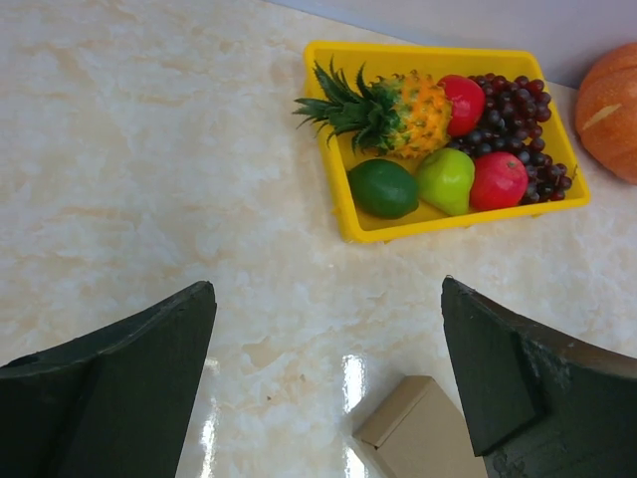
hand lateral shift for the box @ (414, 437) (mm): 86 right
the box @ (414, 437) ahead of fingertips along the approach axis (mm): 13
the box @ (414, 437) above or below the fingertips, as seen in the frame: below
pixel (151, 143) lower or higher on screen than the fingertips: higher
